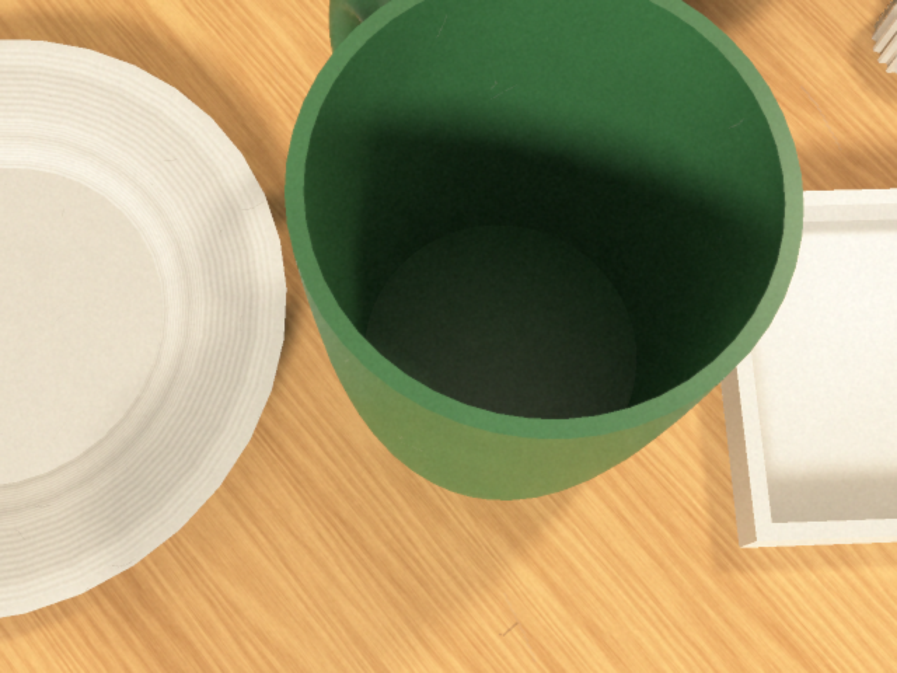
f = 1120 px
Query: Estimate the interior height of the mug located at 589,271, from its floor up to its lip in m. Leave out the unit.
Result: 0.116
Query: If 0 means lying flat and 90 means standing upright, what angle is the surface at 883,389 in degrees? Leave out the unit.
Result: 0
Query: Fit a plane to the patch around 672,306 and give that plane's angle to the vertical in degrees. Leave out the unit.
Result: 5
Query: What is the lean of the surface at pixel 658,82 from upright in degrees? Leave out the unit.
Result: 1
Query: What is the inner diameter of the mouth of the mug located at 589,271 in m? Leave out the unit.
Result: 0.091
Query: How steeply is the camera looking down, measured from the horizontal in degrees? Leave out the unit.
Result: 73
